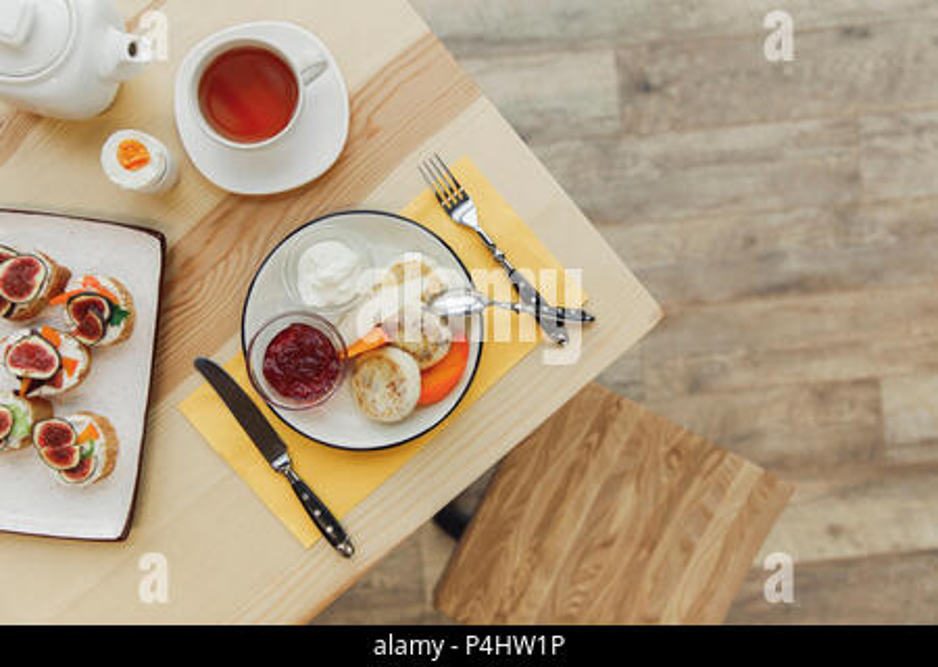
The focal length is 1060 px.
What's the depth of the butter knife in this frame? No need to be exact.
961 mm.
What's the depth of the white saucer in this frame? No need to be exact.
937 mm.
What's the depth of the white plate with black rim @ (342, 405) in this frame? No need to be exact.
963 mm.
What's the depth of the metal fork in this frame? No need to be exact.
961 mm.
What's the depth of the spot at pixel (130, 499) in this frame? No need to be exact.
966 mm.
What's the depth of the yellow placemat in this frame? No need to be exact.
971 mm.
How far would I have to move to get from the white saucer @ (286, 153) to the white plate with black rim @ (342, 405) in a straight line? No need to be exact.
231 mm.
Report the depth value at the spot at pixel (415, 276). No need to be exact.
942 mm.
